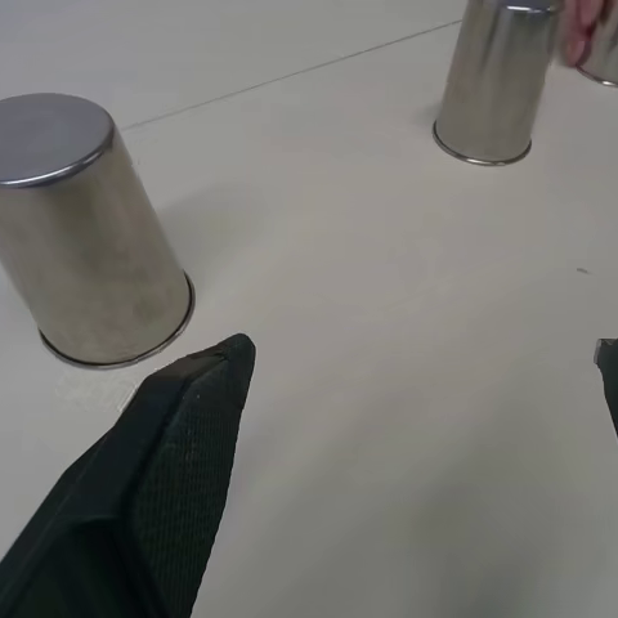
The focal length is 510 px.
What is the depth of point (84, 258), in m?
0.158
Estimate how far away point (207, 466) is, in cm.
7.6
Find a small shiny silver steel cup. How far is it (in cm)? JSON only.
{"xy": [63, 211], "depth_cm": 14.6}
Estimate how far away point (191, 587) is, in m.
0.070
